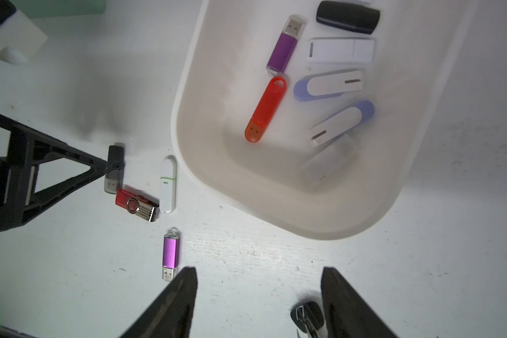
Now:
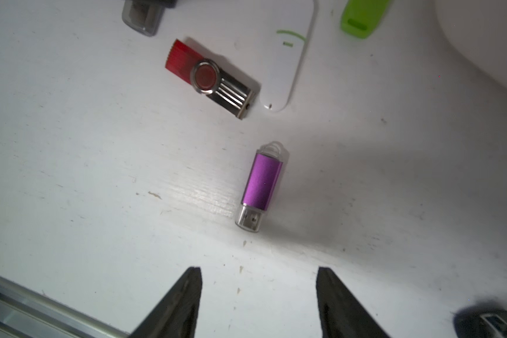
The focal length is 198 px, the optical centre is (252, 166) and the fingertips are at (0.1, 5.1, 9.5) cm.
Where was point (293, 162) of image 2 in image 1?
[185, 236]
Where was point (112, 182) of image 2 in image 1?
[101, 266]
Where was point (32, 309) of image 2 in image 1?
out of view
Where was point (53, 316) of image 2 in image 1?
out of view
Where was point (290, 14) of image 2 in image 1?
[163, 169]
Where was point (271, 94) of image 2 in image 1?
[164, 206]
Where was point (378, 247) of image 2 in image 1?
[238, 276]
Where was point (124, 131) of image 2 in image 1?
[103, 237]
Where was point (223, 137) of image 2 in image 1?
[150, 230]
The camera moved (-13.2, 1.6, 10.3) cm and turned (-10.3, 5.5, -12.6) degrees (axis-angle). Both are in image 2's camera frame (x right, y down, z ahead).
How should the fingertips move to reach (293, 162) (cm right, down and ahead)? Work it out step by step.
In image 1: (185, 236)
Lens distortion: small
Corrected for the turn = (185, 236) rotated by (10.3, -5.5, 12.6) degrees = (156, 182)
Shift in x = 156 - 293 = -137 px
Pixels from centre = 156 - 252 = -96 px
Depth = (focal length · move right - pixels from centre · move ahead) / shift = (198 · (-13.2) - (-96) · 10.3) / (-137) = (-2613.6 - (-988.8)) / (-137) = -1624.8 / (-137) = 11.9 cm
Right of the camera = (x - centre x) · depth / focal length = (293 - 252) · 11.9 / 198 = 2.5 cm
Down from the camera = (y - centre y) · depth / focal length = (162 - 166) · 11.9 / 198 = -0.2 cm
Offset = (right, down, depth) - fingertips = (2.5, -0.2, 11.9) - (0.1, 5.1, 9.5) = (2.4, -5.3, 2.4) cm
Between the fingers? no
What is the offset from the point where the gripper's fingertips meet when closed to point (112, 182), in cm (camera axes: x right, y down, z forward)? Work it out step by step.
In image 1: (101, 266)
Lens distortion: small
Corrected for the turn = (101, 266) rotated by (10.3, -5.5, 12.6) degrees = (64, 194)
Shift in x = 64 - 112 = -48 px
Pixels from centre = 64 - 252 = -188 px
Depth = (focal length · move right - pixels from centre · move ahead) / shift = (198 · (-13.2) - (-188) · 10.3) / (-48) = (-2613.6 - (-1936.4)) / (-48) = -677.2 / (-48) = 14.1 cm
Right of the camera = (x - centre x) · depth / focal length = (112 - 252) · 14.1 / 198 = -10.0 cm
Down from the camera = (y - centre y) · depth / focal length = (182 - 166) · 14.1 / 198 = 1.1 cm
Offset = (right, down, depth) - fingertips = (-10.0, 1.1, 14.1) - (0.1, 5.1, 9.5) = (-10.1, -4.0, 4.6) cm
Between the fingers? no
